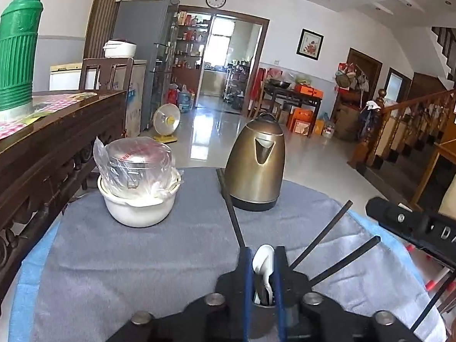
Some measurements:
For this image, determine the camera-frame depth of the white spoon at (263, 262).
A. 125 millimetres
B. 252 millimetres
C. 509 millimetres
A.

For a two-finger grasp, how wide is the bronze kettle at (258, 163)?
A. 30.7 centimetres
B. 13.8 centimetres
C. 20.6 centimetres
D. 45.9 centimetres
B.

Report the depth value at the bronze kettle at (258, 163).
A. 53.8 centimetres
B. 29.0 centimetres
A.

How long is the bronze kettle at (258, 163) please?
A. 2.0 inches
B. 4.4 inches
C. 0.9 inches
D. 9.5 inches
D.

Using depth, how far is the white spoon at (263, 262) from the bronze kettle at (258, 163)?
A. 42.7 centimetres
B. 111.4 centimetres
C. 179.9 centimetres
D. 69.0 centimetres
A.

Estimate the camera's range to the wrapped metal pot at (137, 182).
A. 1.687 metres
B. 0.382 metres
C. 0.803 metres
B.

